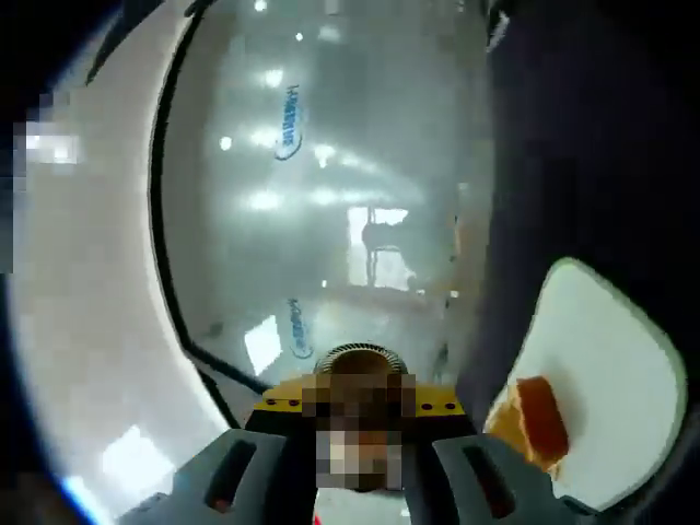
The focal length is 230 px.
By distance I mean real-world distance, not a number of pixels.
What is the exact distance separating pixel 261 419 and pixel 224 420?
6.638 feet

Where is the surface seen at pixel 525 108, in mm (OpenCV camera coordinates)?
(203, -199, 181)

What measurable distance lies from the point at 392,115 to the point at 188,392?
192.3 centimetres

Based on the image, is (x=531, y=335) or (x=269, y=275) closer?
(x=531, y=335)

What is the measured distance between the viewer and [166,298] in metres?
1.004

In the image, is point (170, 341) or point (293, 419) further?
point (170, 341)

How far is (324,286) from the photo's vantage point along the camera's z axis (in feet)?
2.217

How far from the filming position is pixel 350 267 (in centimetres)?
63.3

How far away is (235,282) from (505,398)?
892mm

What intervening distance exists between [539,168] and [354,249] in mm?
488

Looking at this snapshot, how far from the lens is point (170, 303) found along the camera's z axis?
3.353ft

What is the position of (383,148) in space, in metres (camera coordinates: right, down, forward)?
(0.052, -0.295, 0.512)

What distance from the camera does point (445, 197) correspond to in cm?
50.9

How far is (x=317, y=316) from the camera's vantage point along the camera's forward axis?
28.33 inches

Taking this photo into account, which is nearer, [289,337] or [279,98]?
[279,98]

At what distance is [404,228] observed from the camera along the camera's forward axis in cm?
56.1

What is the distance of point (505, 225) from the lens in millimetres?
323
